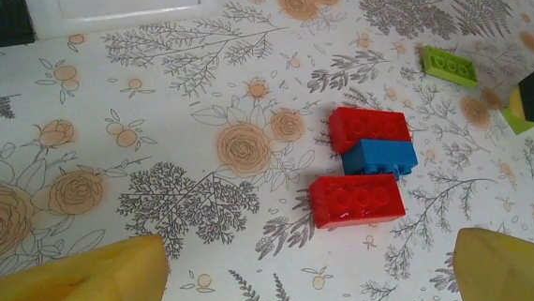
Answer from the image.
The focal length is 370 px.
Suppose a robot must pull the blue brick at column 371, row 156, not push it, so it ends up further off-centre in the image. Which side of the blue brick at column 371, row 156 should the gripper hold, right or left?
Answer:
right
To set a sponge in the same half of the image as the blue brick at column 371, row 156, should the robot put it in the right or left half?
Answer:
right
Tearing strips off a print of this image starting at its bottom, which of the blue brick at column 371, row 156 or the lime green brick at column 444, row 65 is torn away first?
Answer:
the blue brick
